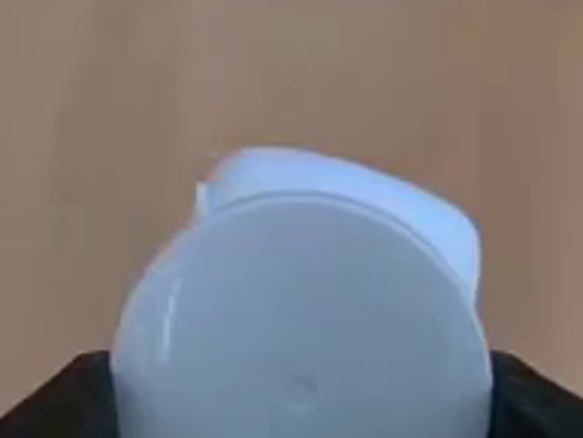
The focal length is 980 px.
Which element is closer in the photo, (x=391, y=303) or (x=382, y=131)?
(x=391, y=303)

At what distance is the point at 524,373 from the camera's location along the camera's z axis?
0.340 feet

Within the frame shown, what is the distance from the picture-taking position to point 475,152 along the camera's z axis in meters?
0.253

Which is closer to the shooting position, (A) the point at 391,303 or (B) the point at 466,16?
(A) the point at 391,303

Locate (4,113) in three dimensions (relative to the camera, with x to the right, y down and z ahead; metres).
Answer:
(-0.072, -0.027, 0.243)

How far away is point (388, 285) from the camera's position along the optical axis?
0.340 ft

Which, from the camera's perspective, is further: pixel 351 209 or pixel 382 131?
pixel 382 131

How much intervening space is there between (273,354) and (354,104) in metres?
0.143

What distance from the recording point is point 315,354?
10.4 centimetres

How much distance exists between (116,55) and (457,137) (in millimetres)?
88

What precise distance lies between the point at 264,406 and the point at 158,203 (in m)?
0.147

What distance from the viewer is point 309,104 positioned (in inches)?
9.42

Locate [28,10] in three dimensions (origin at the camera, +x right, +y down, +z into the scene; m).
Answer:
(-0.066, -0.052, 0.242)

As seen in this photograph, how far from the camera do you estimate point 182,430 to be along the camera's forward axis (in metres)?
0.104

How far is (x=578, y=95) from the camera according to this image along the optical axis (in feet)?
0.828

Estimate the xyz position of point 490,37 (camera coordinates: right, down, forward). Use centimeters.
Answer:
(4.9, -4.5, 25.2)

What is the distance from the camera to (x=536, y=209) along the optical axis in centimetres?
25.4

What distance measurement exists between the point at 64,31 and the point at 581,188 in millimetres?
135

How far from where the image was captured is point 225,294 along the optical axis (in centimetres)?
10.4

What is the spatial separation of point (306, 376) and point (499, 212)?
0.160 m

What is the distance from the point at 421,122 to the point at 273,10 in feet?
0.150
